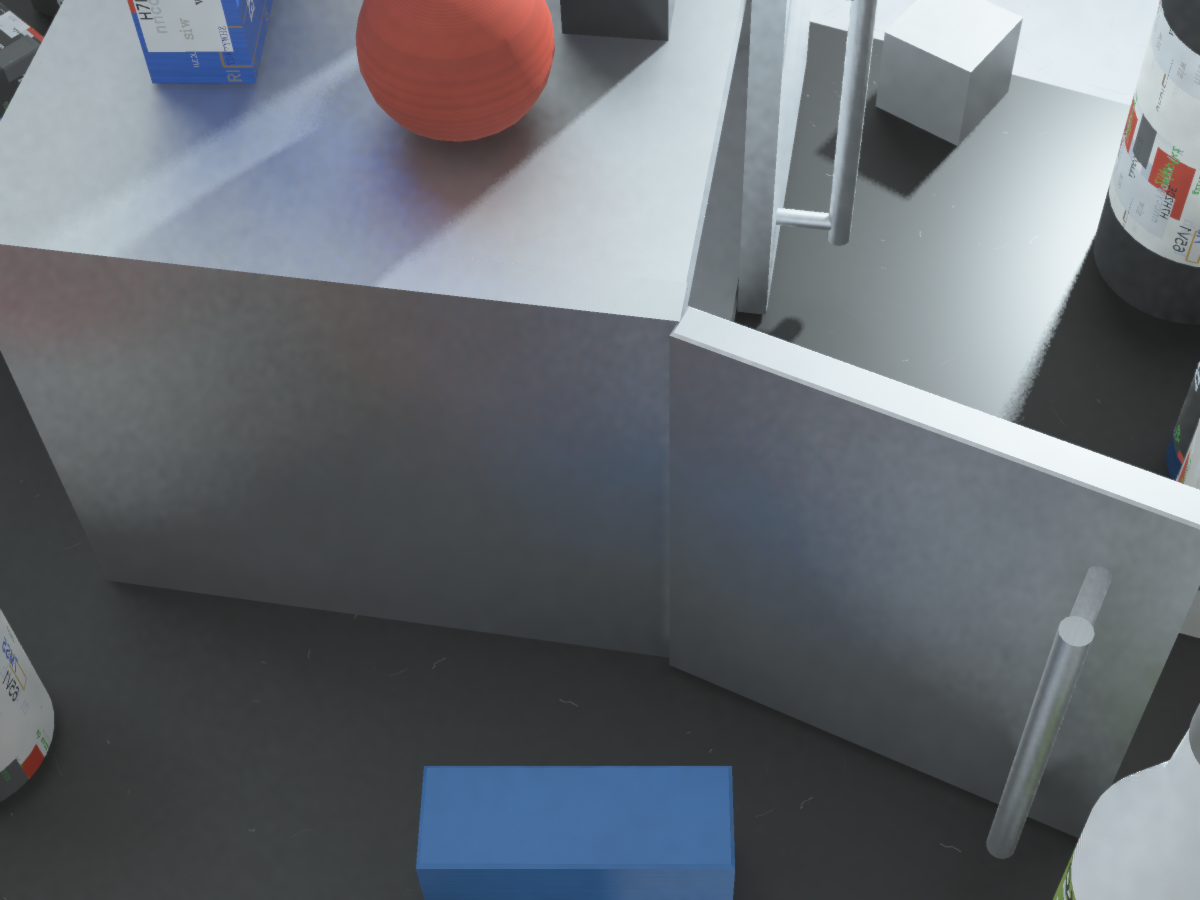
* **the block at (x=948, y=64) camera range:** 915 mm
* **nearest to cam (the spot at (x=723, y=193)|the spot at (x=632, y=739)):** the spot at (x=632, y=739)
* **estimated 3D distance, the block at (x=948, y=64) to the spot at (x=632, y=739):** 388 mm
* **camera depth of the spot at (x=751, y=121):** 782 mm
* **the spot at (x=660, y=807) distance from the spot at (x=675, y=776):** 14 mm
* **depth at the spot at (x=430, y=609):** 777 mm
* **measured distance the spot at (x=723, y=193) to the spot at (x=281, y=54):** 294 mm
